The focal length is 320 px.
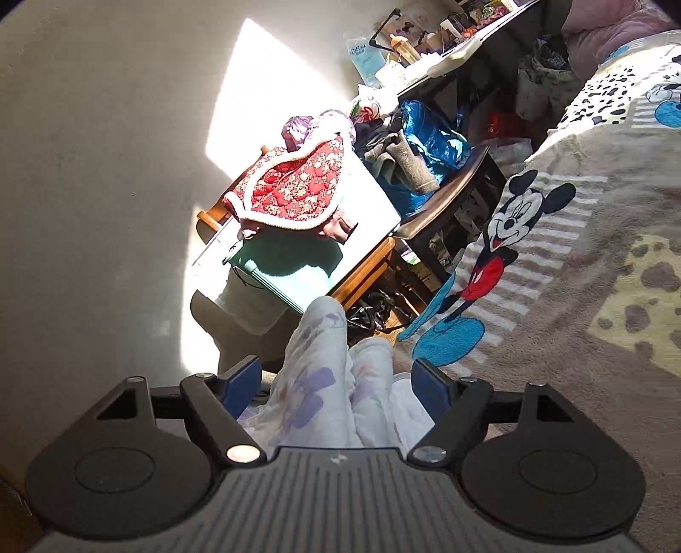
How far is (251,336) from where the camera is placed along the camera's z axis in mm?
1319

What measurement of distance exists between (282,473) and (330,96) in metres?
1.470

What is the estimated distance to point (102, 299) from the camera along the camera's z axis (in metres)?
1.183

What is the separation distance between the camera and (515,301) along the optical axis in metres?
0.340

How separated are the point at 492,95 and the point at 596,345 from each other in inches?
69.24

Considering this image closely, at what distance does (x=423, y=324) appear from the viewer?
0.473 m

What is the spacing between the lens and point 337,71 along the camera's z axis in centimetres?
120.5

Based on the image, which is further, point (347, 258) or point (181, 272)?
point (181, 272)

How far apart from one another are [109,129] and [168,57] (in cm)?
42.3

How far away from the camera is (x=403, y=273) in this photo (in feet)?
3.279

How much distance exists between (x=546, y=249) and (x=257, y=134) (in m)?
1.212

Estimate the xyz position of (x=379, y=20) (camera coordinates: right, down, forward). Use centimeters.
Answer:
(21.8, -135.2, 117.2)

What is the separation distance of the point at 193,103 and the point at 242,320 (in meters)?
0.967

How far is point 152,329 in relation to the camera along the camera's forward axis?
127.6cm

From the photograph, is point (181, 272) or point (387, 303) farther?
point (181, 272)

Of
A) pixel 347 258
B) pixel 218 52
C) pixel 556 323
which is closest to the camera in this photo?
pixel 556 323

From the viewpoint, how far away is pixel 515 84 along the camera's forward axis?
50.56 inches

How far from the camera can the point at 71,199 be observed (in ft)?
3.408

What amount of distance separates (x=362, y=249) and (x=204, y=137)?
2.803ft

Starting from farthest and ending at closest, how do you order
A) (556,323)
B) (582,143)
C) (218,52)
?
(218,52) > (582,143) > (556,323)

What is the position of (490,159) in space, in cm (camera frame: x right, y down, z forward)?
(52.5, -43.3, 92.5)

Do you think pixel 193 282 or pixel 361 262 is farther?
pixel 193 282

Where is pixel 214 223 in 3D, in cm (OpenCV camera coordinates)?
(-49.2, -25.5, 119.8)
